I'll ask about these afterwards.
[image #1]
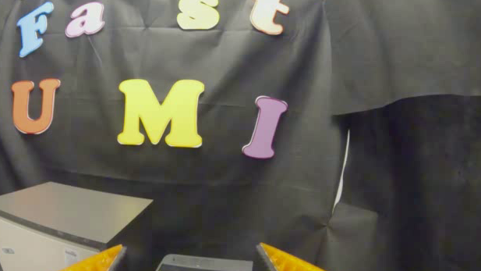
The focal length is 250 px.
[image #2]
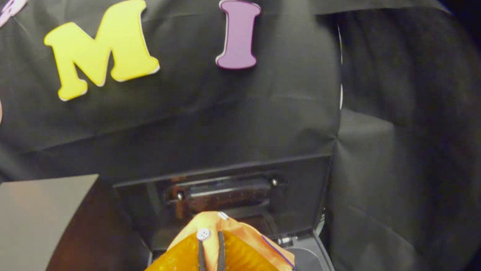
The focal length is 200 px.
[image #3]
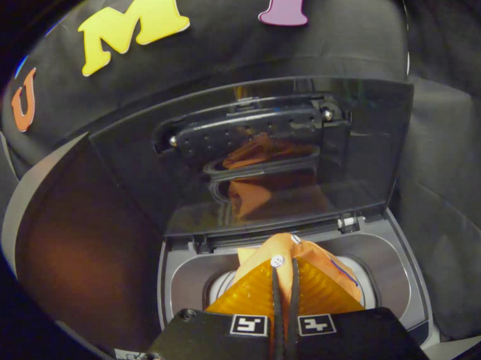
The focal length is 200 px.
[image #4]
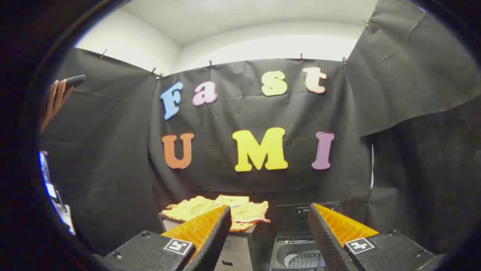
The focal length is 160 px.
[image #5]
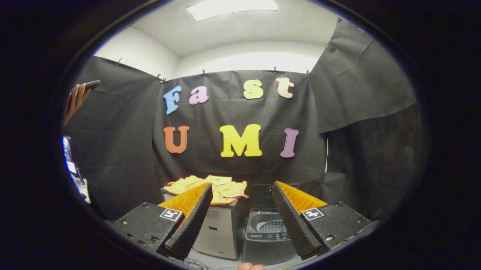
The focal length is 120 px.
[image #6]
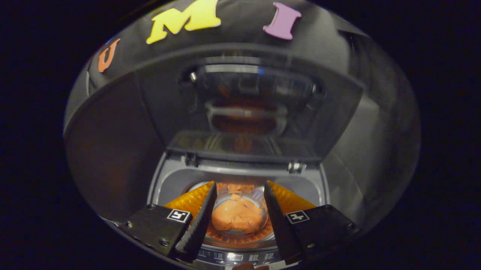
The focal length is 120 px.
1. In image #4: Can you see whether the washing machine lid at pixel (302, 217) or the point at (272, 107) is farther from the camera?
the point at (272, 107)
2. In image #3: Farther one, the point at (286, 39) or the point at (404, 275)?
the point at (286, 39)
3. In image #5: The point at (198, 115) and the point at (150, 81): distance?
about 79.5 centimetres
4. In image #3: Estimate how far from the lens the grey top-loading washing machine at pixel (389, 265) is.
about 19.4 centimetres
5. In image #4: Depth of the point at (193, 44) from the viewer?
about 174.5 centimetres
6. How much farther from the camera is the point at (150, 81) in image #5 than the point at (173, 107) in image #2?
27.8 centimetres
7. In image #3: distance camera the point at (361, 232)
about 23.1 centimetres
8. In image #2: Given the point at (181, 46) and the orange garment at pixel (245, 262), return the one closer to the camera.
the orange garment at pixel (245, 262)
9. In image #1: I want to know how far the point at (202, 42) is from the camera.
about 101.8 centimetres
